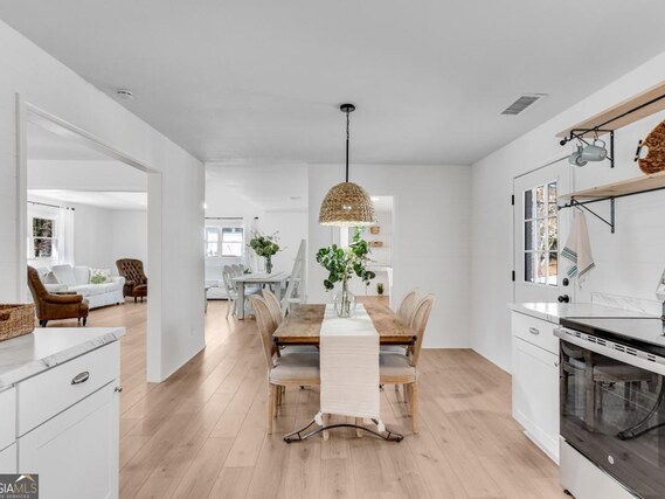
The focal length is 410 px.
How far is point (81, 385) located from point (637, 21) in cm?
297

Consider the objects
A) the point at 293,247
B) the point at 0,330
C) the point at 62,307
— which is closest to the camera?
the point at 0,330

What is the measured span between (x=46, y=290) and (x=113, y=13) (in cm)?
628

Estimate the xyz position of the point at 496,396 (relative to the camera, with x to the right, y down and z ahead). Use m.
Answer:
(1.44, 1.29, 3.55)

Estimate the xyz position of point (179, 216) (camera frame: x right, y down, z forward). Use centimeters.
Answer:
(-167, -36, 444)

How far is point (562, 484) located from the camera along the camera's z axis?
2.17 m

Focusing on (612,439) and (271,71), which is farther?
(271,71)

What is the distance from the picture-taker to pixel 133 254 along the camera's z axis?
36.0ft

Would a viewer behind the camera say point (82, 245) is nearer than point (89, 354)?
No

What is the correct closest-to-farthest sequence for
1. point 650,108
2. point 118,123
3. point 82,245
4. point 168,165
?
1. point 650,108
2. point 118,123
3. point 168,165
4. point 82,245

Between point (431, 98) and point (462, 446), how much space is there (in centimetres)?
246

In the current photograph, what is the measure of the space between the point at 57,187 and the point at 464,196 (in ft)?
20.3

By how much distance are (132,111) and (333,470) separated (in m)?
3.09

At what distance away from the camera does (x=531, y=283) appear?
3.79m

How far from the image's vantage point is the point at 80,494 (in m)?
1.54

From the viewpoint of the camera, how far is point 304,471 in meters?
2.38

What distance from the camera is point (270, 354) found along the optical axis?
2.84 m

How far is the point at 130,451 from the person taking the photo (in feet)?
8.54

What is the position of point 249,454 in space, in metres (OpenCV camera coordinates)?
(-0.52, 1.29, 2.58)

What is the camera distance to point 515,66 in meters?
2.47

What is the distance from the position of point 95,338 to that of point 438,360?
3.92 metres

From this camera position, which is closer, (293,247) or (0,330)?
(0,330)

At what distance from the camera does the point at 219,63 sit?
248 centimetres
